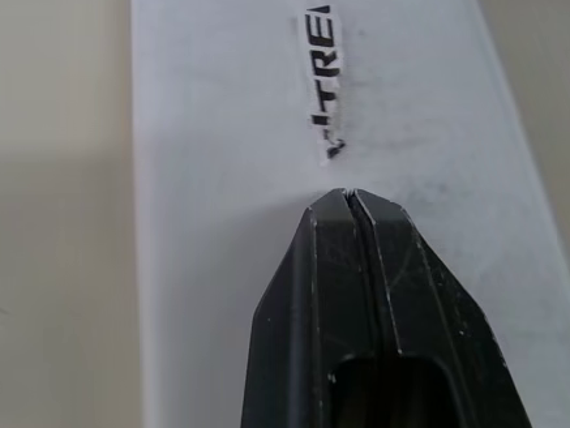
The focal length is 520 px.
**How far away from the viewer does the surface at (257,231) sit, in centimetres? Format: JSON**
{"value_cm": 9.9}

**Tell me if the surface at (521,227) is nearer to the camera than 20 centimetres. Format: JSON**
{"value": true}

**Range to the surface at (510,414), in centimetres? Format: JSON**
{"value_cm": 5.7}

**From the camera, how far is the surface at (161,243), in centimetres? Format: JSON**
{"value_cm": 9.7}

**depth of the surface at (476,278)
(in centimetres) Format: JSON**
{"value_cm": 9.6}

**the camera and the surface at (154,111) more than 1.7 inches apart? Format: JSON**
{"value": true}

